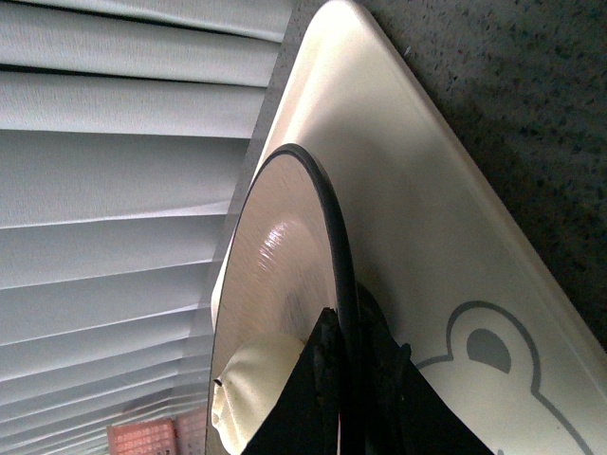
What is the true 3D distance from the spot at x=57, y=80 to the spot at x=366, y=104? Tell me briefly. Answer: Approximately 20.6 centimeters.
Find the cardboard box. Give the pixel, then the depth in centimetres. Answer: No cardboard box in view, so I can't say.
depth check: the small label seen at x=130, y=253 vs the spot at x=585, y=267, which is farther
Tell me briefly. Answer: I can't answer that: there isn't a small label in the photo.
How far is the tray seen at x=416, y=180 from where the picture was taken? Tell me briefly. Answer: Roughly 14.0 centimeters from the viewpoint.
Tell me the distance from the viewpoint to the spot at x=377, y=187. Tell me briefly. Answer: That's 16.5 centimeters.
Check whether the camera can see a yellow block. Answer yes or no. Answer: no
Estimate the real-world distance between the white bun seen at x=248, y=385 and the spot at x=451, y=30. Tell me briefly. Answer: Just about 14.7 centimeters.
